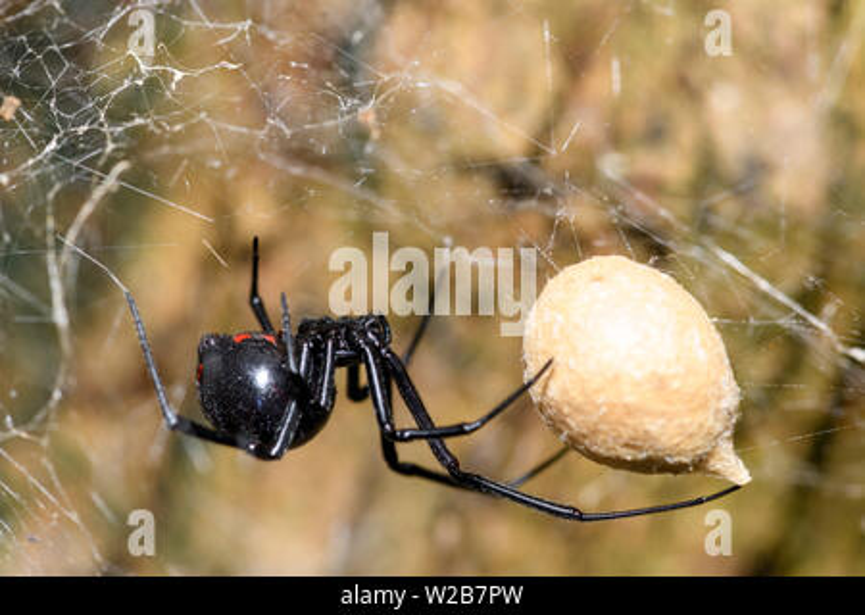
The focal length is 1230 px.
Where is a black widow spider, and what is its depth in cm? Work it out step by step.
Position in the image: (302, 398)
Endpoints: (83, 254), (729, 491)
Span in the image = √((729 − 83)² + (491 − 254)²) = 688 px
True span ≈ 3.9 cm
Depth = focal length × true span ÷ span in the image = 1230 × 3.9 ÷ 688 = 7.0 cm
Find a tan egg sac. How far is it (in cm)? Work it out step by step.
Position in the image: (633, 371)
Endpoints: (550, 281), (737, 483)
Span in the image = √((737 − 550)² + (483 − 281)²) = 275 px
True span ≈ 1.3 cm
Depth = focal length × true span ÷ span in the image = 1230 × 1.3 ÷ 275 = 5.8 cm
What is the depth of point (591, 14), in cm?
8.4
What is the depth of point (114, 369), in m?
0.10
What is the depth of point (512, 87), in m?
0.09
